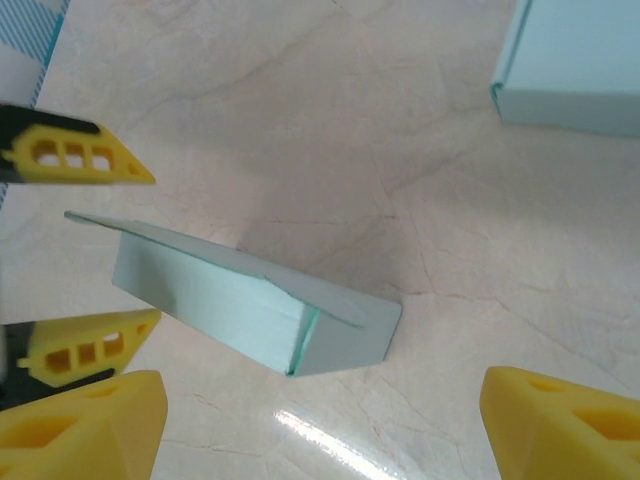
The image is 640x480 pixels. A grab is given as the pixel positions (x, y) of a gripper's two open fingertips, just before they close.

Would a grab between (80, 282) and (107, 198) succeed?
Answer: No

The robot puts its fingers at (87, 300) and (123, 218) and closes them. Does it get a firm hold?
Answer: No

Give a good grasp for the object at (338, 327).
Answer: [[155, 316], [184, 223]]

